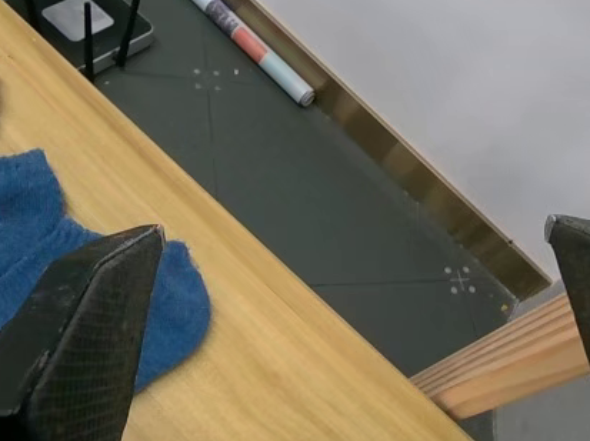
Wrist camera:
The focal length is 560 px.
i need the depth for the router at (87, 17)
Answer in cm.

98 centimeters

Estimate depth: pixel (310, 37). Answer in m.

1.15 meters

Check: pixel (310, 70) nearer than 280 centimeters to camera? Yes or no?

yes

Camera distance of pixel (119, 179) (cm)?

32 centimeters

